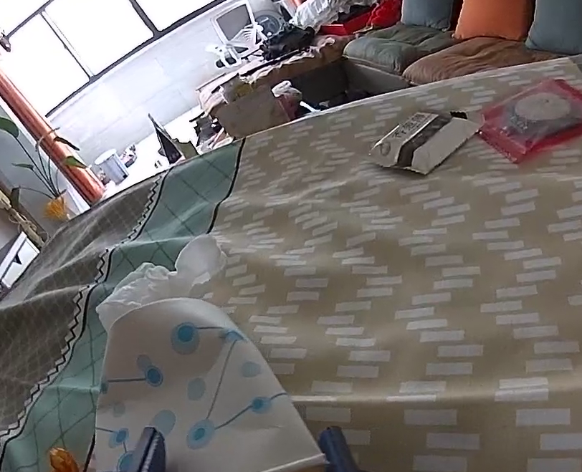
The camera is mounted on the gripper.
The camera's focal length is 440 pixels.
Which of the spot at (332, 10) and the spot at (231, 414) is at the greater distance from the camera?
Looks like the spot at (332, 10).

Check whether the distance from the camera to the spot at (512, 49) exceeds 200 cm.
nope

Estimate the extra distance from the camera to the spot at (38, 219) compared with the spot at (185, 256).
by 279 cm

which one closer to camera, the spot at (180, 116) or the spot at (105, 400)?
The spot at (105, 400) is nearer.

